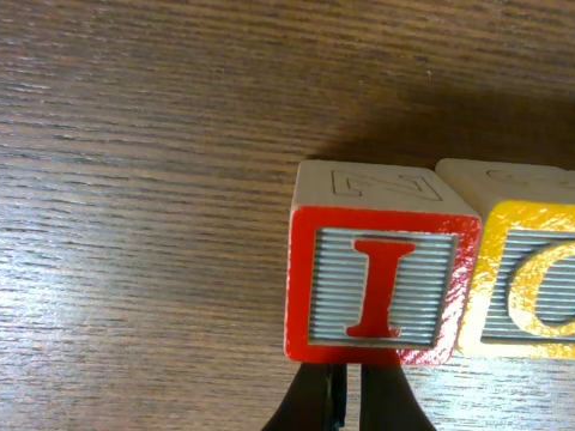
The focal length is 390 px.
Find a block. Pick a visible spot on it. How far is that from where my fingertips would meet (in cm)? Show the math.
Where the fingertips would meet: pixel (335, 353), depth ≈ 9.5 cm
Block: pixel (385, 229), depth ≈ 5.9 cm
Ahead = object depth - fingertip depth = 5.9 - 9.5 = -3.6 cm
Right of the fingertips ≈ 0.8 cm
Down from the fingertips ≈ -3.2 cm
Straight-line distance = √(ahead² + right² + down²) = √((-3.6)² + 0.8² + (-3.2)²) = 4.9 cm
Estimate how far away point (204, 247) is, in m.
0.092
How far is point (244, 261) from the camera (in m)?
0.094
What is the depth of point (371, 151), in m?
0.086
